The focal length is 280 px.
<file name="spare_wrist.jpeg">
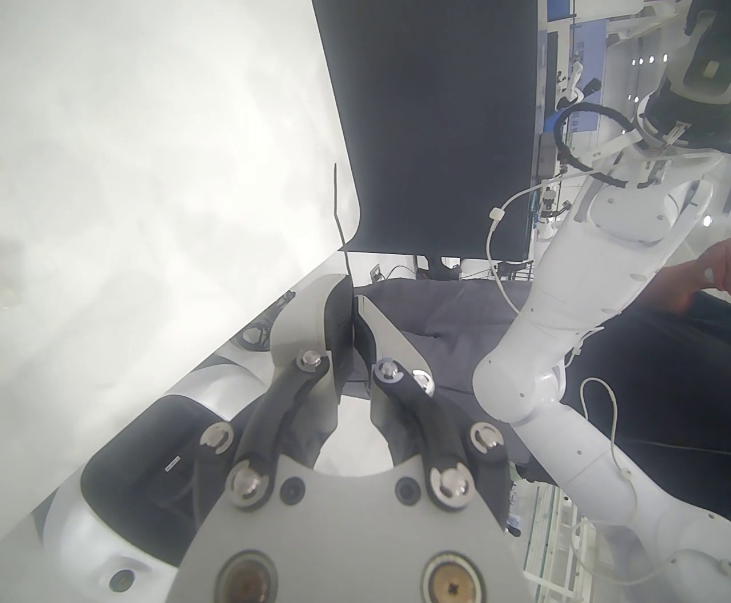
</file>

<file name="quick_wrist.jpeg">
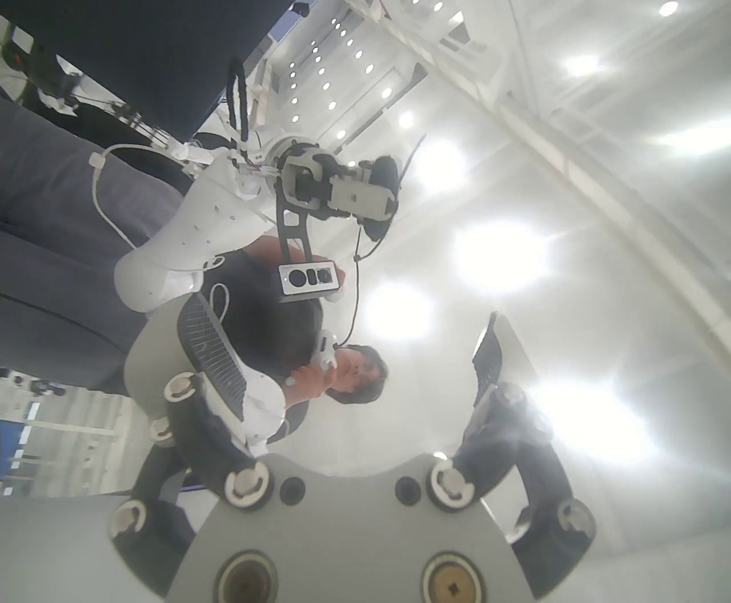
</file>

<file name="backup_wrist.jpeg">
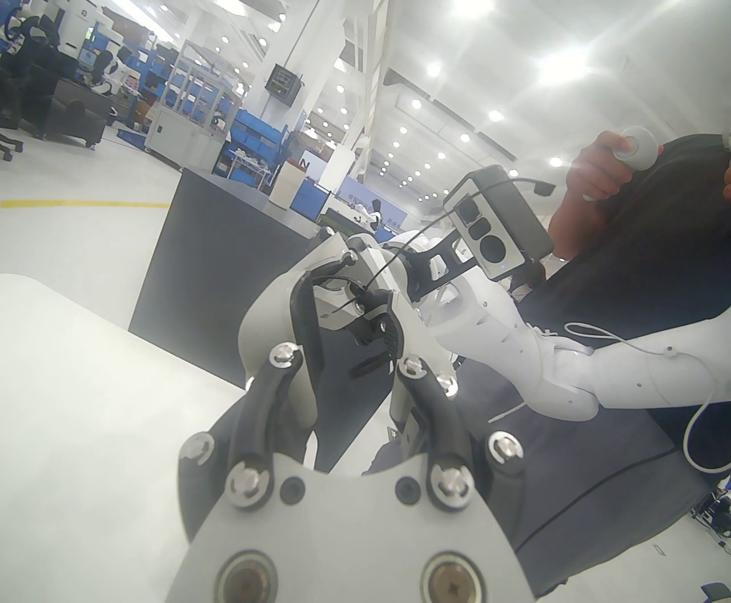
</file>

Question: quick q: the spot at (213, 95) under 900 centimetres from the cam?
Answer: Yep

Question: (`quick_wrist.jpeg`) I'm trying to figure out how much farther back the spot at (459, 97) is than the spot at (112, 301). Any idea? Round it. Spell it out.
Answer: Four hundred forty-five centimetres

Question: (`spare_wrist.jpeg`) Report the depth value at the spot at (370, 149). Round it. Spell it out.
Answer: Sixty-nine centimetres

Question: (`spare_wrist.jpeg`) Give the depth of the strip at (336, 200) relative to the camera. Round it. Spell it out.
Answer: Forty-four centimetres

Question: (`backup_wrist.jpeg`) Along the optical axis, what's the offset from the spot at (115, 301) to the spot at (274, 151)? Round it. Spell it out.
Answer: Three hundred fifty-nine centimetres

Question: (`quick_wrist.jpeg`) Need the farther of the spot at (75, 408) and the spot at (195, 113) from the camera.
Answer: The spot at (75, 408)

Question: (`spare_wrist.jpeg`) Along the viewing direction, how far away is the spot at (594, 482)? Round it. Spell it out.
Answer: Thirty-two centimetres

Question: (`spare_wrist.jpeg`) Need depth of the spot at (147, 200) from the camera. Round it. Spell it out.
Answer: Twenty-three centimetres

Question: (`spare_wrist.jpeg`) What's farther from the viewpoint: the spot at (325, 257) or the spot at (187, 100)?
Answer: The spot at (325, 257)

